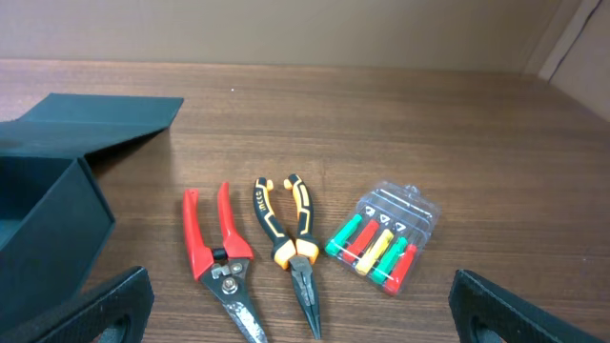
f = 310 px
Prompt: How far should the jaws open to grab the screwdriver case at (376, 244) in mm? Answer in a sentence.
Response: That'd be about 72 millimetres.

